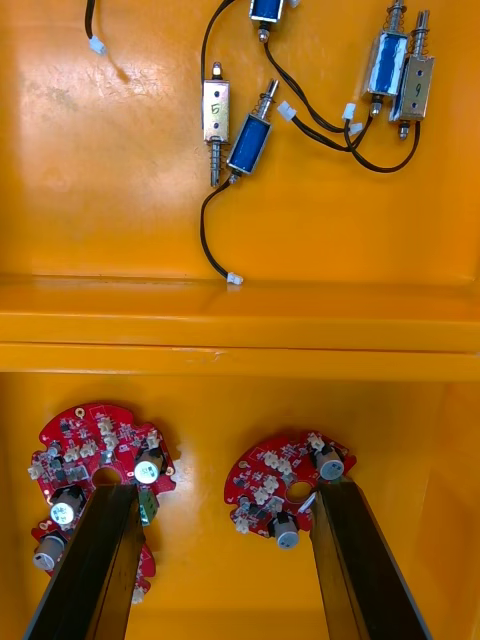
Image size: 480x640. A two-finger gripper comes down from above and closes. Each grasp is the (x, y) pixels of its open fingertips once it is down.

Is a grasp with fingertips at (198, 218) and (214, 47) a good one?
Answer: No

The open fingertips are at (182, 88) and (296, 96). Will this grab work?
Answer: No

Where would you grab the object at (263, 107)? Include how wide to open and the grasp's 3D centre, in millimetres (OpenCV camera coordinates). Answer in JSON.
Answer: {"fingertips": [[227, 222], [247, 51]], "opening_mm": 90, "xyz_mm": [4, -94, 218]}

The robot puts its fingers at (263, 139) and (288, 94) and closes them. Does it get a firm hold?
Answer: Yes

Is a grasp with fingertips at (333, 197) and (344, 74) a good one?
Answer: Yes

